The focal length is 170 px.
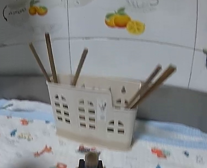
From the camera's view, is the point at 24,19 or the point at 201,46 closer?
the point at 201,46

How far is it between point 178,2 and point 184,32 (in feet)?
0.259

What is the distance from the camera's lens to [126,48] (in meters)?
0.430

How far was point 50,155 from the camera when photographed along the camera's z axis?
1.085 ft

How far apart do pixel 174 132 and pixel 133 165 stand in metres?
0.171

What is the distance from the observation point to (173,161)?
319 millimetres

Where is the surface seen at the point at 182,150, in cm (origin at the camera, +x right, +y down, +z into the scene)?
(19.3, 14.8, 34.8)

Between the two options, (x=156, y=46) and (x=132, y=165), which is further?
(x=156, y=46)

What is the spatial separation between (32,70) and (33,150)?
0.273 meters

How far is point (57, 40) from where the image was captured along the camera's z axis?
46.0cm

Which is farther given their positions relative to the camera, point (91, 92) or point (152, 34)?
point (152, 34)

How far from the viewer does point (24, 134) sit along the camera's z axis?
15.49 inches

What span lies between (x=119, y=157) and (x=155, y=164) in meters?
0.080

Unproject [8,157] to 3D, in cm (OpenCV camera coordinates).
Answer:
(-21.6, 16.0, 31.2)

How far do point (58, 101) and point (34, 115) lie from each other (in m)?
0.175

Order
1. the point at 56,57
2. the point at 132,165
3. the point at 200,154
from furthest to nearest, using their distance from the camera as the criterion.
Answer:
the point at 56,57, the point at 200,154, the point at 132,165

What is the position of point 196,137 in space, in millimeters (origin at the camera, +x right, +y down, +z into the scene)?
(257, 131, 394)

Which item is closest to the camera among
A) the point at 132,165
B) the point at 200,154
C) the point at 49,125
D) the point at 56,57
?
the point at 132,165

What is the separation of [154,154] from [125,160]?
2.76 inches

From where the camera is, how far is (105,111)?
32.5cm

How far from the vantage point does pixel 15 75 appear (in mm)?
518

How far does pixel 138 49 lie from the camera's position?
1.389 feet

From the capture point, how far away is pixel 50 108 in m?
0.488
